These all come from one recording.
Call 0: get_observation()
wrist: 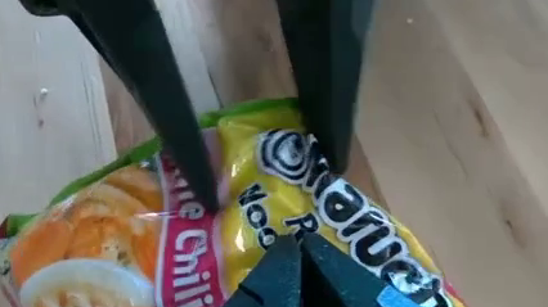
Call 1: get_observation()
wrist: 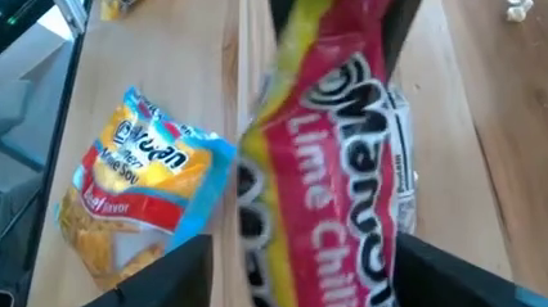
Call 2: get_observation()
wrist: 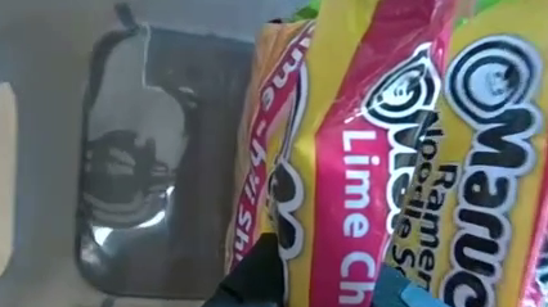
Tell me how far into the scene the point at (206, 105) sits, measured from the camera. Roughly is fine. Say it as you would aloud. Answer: Seven inches
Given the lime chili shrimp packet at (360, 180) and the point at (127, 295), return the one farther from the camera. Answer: The point at (127, 295)
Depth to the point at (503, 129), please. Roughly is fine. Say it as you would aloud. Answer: Three inches
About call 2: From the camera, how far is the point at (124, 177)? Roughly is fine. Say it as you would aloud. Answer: Seven inches
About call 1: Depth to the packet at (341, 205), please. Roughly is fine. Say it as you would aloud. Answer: Three inches
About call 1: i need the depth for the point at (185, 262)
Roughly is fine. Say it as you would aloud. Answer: Three inches
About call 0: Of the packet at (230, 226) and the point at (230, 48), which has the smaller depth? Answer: The packet at (230, 226)
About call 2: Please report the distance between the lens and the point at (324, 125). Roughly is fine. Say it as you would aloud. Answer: Three inches
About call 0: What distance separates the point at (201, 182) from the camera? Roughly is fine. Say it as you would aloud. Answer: Four inches
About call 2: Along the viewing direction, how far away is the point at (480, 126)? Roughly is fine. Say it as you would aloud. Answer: Three inches
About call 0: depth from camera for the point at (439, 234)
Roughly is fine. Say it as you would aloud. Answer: Five inches
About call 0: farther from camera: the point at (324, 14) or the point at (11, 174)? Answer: The point at (11, 174)
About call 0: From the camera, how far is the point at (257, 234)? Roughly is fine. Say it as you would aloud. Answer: Four inches
